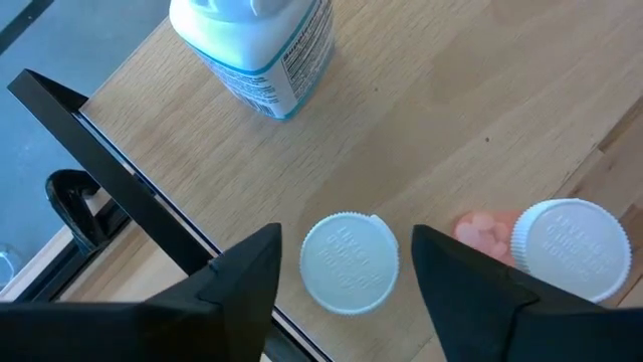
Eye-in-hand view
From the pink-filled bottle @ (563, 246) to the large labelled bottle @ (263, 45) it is 97mm.
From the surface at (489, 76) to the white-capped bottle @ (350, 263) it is 118mm.
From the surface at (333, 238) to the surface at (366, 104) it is 86mm.
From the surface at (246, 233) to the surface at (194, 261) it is 35mm.
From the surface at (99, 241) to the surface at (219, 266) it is 273mm.
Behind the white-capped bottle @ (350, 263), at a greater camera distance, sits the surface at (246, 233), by 65mm.
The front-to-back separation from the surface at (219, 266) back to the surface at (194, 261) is 44mm.
